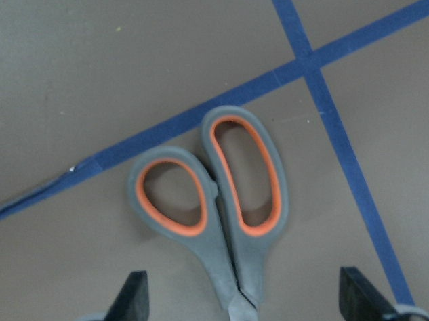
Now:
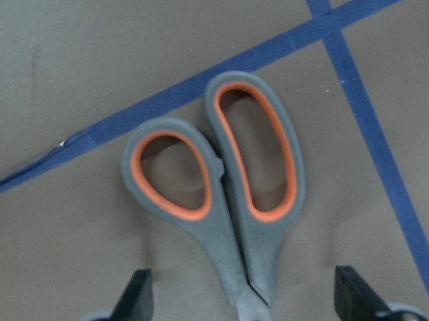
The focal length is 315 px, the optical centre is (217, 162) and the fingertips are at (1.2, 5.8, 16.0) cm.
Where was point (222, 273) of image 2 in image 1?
[215, 281]
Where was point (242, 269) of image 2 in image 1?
[234, 277]
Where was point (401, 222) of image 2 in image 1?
[371, 233]
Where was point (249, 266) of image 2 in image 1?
[239, 274]
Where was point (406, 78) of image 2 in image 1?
[375, 110]
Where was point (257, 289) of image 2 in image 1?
[247, 294]
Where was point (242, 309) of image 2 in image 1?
[233, 312]
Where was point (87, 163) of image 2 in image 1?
[94, 186]
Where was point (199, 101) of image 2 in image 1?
[196, 130]
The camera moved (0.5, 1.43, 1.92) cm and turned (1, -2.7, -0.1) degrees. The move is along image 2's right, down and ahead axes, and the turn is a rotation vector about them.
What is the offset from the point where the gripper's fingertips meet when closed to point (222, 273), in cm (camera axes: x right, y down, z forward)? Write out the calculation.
Match in image 1: (215, 281)
Lens distortion: small
Corrected for the turn = (215, 281) rotated by (-1, 2.7, 0.1) degrees = (230, 287)
Shift in y = 287 - 273 = 14 px
Pixels from centre = 287 - 162 = 125 px
Depth = (focal length × move down - pixels from centre × move ahead) / shift = (315 × 1.43 - 125 × 1.92) / 14 = (450.45 - 240) / 14 = 210.45 / 14 = 15.0 cm
Right of the camera = (x - centre x) × depth / focal length = (222 - 217) × 15.0 / 315 = 0.2 cm
Down from the camera = (y - centre y) × depth / focal length = (273 - 162) × 15.0 / 315 = 5.3 cm
Offset = (right, down, depth) - fingertips = (0.2, 5.3, 15.0) - (1.2, 5.8, 16.0) = (-1.0, -0.5, -1.0) cm
Between the fingers? yes
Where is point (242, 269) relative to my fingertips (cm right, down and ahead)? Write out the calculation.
Match in image 1: (234, 277)
Lens distortion: small
Corrected for the turn = (234, 277) rotated by (-1, 2.7, 0.1) degrees = (249, 284)
Shift in y = 284 - 269 = 15 px
Pixels from centre = 284 - 162 = 122 px
Depth = (focal length × move down - pixels from centre × move ahead) / shift = (315 × 1.43 - 122 × 1.92) / 15 = (450.45 - 234.24) / 15 = 216.21 / 15 = 14.4 cm
Right of the camera = (x - centre x) × depth / focal length = (242 - 217) × 14.4 / 315 = 1.1 cm
Down from the camera = (y - centre y) × depth / focal length = (269 - 162) × 14.4 / 315 = 4.9 cm
Offset = (right, down, depth) - fingertips = (1.1, 4.9, 14.4) - (1.2, 5.8, 16.0) = (-0.1, -0.9, -1.6) cm
Between the fingers? maybe
